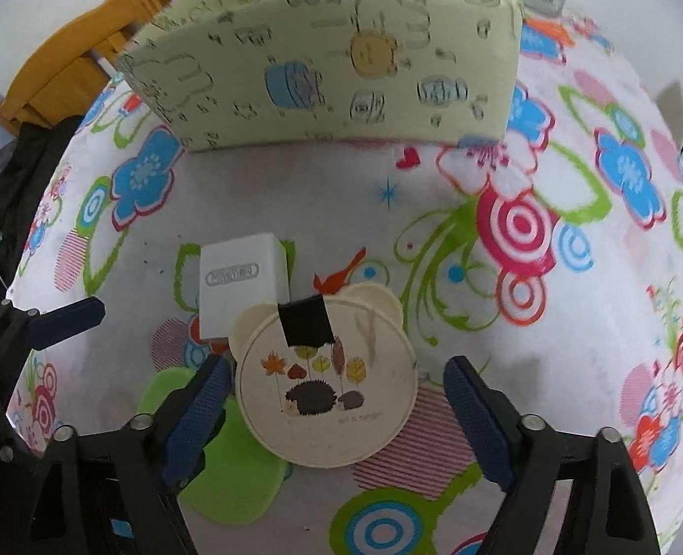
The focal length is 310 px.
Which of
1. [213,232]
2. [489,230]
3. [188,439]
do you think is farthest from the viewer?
[213,232]

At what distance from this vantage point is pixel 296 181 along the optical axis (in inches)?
6.49

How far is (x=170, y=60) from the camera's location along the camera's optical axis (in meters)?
0.103

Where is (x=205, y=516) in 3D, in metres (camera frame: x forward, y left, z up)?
(0.119, 0.076, -0.135)

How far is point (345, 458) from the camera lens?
0.365 ft

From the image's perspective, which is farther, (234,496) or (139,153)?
(139,153)

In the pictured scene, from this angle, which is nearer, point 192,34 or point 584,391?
point 192,34

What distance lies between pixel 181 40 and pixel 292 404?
0.166 metres

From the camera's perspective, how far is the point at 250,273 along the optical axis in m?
0.128

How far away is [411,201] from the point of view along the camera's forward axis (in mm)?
152

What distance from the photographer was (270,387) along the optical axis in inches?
4.32

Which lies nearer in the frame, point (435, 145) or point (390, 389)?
point (390, 389)

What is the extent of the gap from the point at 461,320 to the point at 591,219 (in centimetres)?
10.9

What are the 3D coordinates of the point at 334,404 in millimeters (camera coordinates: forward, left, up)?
(112, 3, -50)

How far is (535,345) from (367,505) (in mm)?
111

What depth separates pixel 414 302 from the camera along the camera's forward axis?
0.138 meters

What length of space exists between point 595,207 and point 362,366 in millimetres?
170

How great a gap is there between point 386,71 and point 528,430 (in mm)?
142

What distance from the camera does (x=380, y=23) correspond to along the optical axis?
0.280ft

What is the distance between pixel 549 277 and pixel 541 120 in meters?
0.117

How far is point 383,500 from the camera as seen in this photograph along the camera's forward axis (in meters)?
0.114

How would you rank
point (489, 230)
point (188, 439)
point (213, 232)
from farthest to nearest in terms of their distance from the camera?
point (213, 232) > point (489, 230) > point (188, 439)

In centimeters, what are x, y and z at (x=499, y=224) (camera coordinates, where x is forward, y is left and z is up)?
(14.3, -8.3, 2.8)
